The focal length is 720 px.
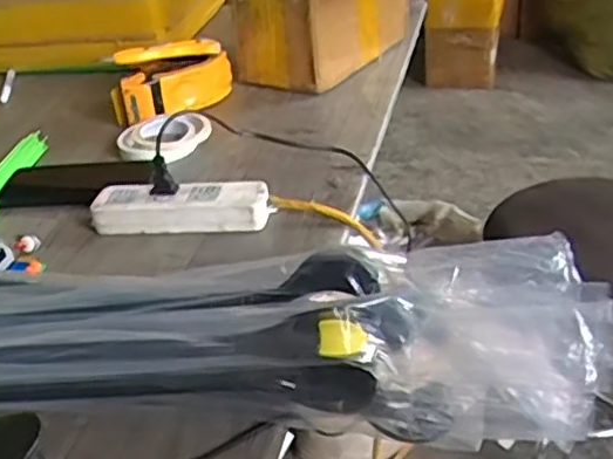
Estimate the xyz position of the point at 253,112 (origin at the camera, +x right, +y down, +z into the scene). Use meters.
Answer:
(-0.065, -0.144, 0.888)

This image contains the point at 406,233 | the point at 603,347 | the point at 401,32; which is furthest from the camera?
the point at 406,233

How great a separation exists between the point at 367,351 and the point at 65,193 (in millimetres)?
459

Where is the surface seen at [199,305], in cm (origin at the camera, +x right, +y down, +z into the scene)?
(-7.5, 5.3, 50.4)

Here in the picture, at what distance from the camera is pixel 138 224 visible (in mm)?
683

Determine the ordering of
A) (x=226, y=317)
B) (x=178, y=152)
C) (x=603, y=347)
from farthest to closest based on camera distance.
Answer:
(x=178, y=152)
(x=226, y=317)
(x=603, y=347)

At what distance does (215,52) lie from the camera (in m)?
0.907

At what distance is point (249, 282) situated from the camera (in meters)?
0.523

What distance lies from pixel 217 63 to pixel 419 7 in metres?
0.323

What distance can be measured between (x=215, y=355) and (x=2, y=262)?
281 mm

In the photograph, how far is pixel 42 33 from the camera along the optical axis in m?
1.022

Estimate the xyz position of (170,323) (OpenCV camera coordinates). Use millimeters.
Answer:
(-91, 63, 481)

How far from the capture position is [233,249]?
0.664m

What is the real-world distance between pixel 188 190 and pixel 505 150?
1273 mm

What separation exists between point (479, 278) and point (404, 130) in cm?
148.7

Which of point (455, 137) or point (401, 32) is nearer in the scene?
point (401, 32)

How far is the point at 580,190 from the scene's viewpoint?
42.17 inches

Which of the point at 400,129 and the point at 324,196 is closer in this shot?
the point at 324,196

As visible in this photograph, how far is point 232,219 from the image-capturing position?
0.668m

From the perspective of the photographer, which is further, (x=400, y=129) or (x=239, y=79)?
(x=400, y=129)

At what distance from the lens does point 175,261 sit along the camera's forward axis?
0.646 m

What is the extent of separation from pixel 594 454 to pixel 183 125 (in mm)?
892

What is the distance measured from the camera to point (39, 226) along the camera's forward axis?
0.717 m
